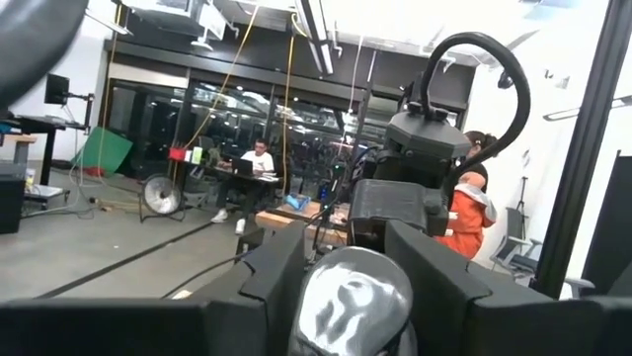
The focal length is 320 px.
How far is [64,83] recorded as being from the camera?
346.5 centimetres

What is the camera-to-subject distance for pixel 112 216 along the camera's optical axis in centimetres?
364.6

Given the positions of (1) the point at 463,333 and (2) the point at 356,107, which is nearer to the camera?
(1) the point at 463,333

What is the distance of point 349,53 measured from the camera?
15.175ft

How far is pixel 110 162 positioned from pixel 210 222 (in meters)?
2.134

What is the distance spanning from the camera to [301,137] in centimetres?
471.5

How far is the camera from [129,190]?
4.558 meters

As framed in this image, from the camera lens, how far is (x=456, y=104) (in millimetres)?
4584

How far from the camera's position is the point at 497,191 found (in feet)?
13.439

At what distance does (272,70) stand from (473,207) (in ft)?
12.257

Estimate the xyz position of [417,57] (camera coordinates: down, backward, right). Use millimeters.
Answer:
(-1763, -4565, 1420)

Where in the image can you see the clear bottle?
[336, 282]

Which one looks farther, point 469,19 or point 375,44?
point 375,44

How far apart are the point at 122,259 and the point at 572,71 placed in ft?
16.084

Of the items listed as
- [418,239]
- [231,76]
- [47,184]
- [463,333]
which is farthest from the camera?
[231,76]

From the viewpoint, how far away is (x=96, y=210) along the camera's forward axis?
146.09 inches

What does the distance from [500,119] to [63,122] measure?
5226 millimetres

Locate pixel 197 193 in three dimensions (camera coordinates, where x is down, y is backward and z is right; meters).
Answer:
(0.170, -4.481, -1.696)
